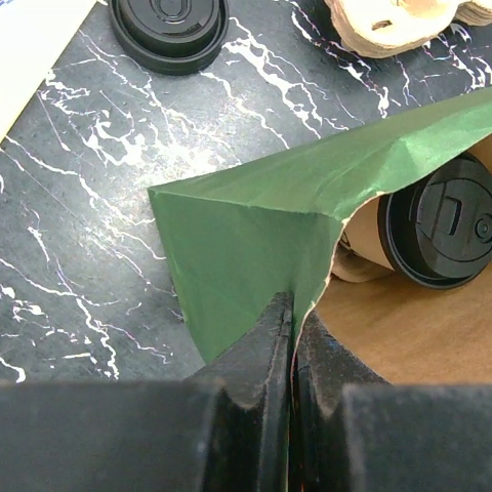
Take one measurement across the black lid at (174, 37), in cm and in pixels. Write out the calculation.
Actual size ≈ 8.0 cm
Edge pixels: (116, 37), (223, 37)
Size in pixels = 223 - 116 = 107 px
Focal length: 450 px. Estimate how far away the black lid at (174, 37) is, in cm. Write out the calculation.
Depth = focal length * actual size / size in pixels = 450 * 8.0 / 107 = 33.6 cm
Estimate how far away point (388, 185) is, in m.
0.109
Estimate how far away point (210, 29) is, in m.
0.332
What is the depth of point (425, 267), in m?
0.259
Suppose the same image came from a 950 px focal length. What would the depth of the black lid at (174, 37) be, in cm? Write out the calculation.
Depth = focal length * actual size / size in pixels = 950 * 8.0 / 107 = 71.0 cm
